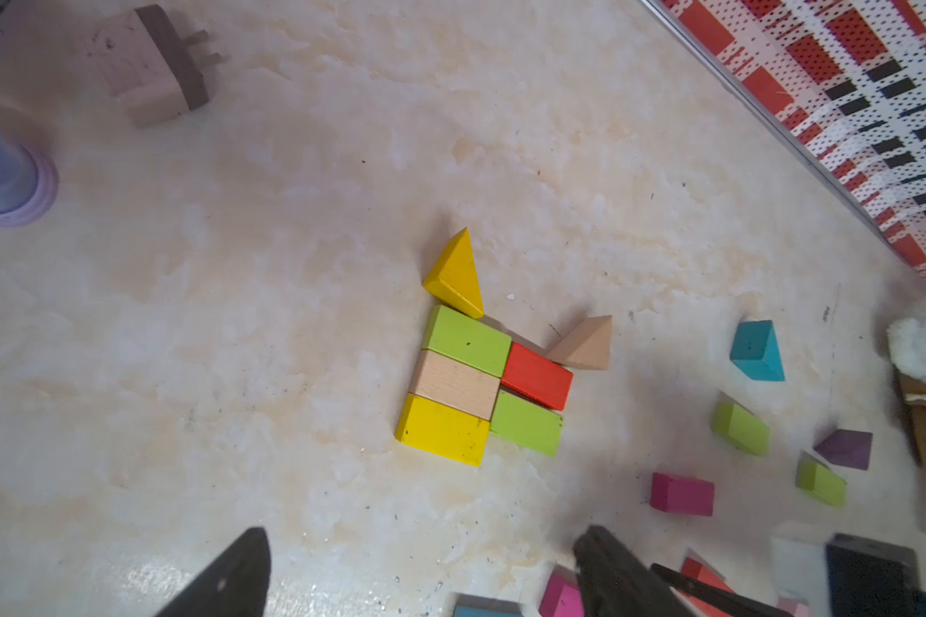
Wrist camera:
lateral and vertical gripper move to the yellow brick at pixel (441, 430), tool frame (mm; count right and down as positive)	[12, 80]
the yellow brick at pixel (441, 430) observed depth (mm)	254
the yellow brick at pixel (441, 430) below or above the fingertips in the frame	above
